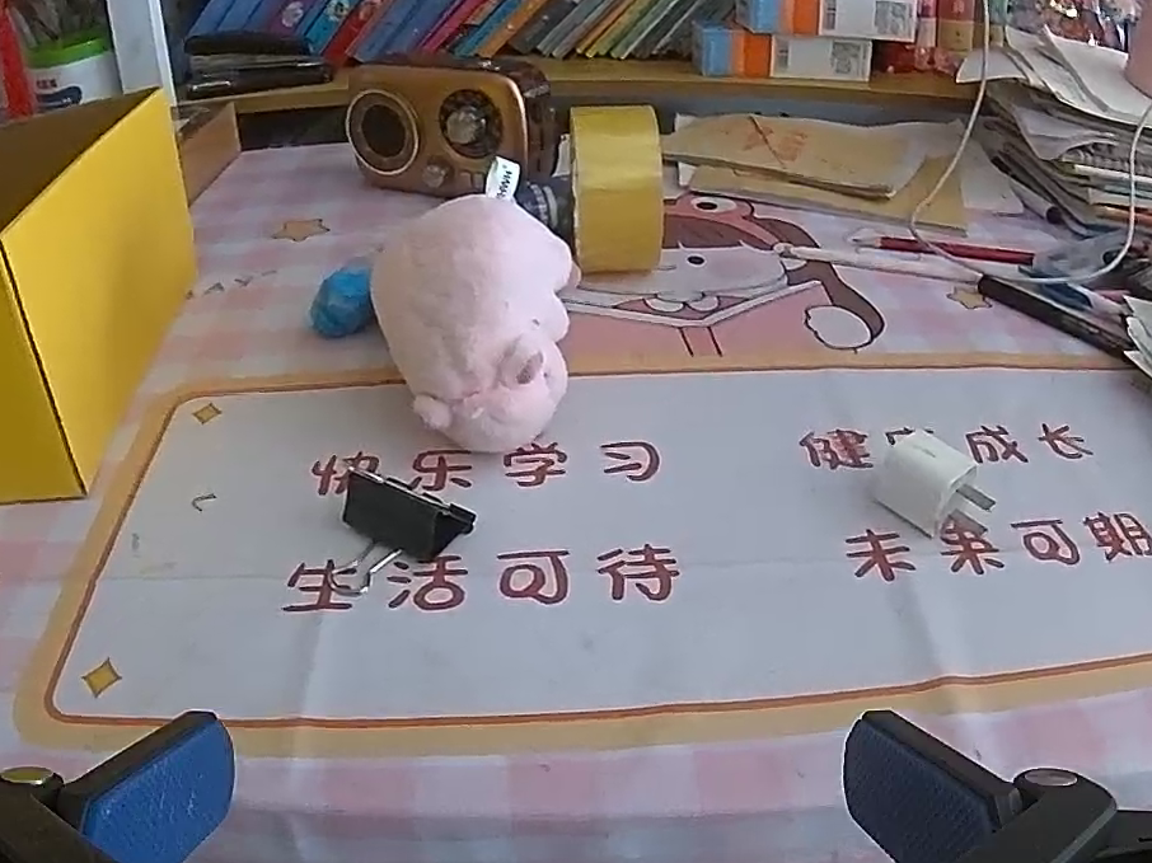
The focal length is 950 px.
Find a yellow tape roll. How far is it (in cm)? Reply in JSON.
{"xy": [621, 190], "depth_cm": 45.5}
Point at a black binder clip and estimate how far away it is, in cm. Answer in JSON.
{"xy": [408, 516], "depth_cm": 33.5}
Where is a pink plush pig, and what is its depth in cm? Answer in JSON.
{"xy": [480, 331], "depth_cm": 34.9}
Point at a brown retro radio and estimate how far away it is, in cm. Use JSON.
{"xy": [441, 125], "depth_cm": 57.2}
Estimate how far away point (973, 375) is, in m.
0.423
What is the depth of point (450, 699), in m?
0.287
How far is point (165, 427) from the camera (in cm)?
41.2
